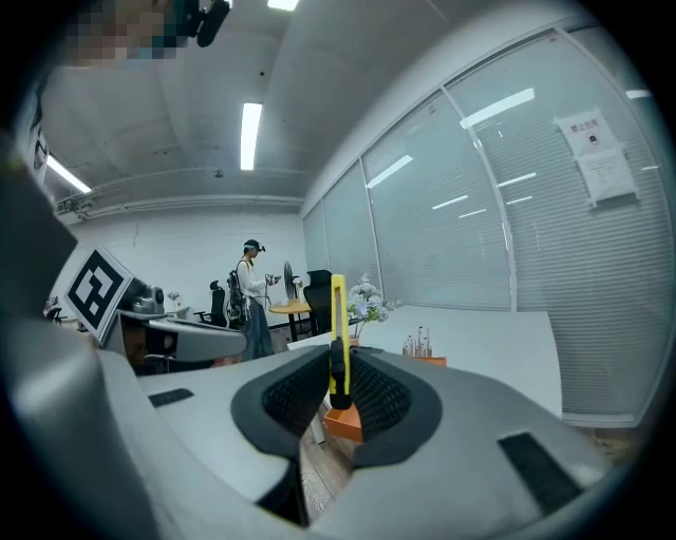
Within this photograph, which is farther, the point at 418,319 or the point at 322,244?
the point at 322,244

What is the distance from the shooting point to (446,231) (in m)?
0.981

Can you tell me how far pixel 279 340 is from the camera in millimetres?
2689

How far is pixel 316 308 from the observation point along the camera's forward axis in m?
1.526

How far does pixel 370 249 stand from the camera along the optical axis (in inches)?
67.83

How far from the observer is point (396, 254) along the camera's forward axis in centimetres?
140.2

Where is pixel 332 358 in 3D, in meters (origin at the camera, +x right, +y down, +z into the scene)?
(-0.004, 0.061, 0.096)

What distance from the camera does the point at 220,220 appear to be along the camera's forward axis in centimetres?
297.1

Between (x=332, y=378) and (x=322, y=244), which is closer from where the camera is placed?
(x=332, y=378)

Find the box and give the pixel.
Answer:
[345,419]

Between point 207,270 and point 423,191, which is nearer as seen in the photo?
point 423,191

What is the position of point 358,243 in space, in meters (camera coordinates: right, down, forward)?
(0.252, -0.279, 1.891)

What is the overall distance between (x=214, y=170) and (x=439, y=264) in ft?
11.580

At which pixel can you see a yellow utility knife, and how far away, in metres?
(336, 335), 0.110 metres

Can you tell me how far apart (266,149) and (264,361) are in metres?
3.510

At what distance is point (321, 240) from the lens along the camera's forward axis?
2.828m

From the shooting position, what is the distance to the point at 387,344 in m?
0.677

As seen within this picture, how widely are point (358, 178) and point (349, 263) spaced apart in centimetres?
108.1

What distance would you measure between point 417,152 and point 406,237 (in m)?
0.736
